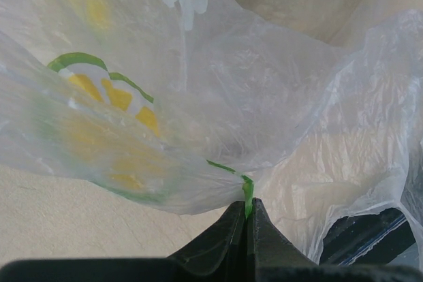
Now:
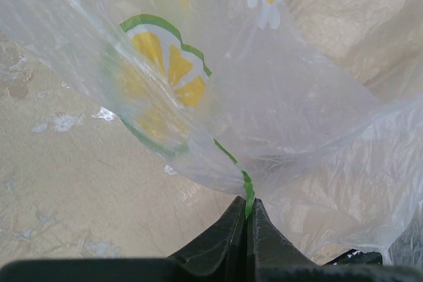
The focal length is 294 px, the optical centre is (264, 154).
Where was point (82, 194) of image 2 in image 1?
[11, 227]
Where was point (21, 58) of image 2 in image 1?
out of view
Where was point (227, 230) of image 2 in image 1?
on the gripper
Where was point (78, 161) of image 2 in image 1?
out of view
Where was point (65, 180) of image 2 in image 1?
out of view
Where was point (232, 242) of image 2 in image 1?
on the gripper
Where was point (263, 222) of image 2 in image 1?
on the gripper
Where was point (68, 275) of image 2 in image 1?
on the gripper
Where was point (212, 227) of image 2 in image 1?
on the gripper
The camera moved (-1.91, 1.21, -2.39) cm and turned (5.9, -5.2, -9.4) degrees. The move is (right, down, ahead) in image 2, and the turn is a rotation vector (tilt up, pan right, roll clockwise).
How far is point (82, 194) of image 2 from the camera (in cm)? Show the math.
Match in image 1: (11, 227)
Lens distortion: too large to triangulate
Depth ≈ 24.9 cm
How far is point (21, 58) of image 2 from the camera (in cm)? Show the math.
Match in image 1: out of view, so can't triangulate
Depth ≈ 20.7 cm
